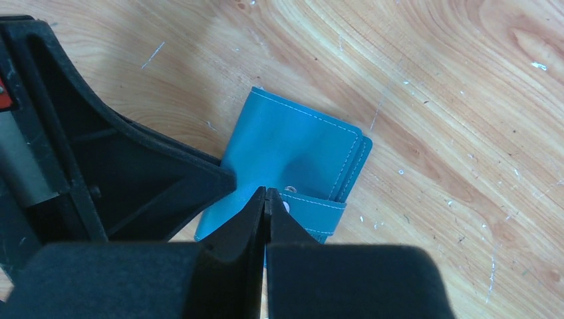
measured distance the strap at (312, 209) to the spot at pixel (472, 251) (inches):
4.7
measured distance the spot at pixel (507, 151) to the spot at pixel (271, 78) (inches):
6.2
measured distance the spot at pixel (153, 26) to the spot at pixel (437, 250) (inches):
9.3
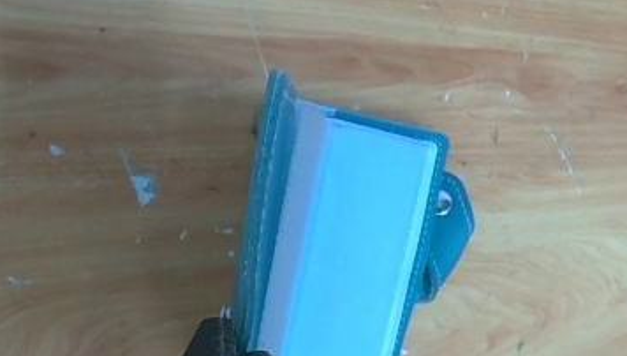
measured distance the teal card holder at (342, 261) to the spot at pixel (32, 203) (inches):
3.6
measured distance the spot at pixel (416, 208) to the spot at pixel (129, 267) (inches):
3.5
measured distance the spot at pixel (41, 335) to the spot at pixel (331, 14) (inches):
5.5
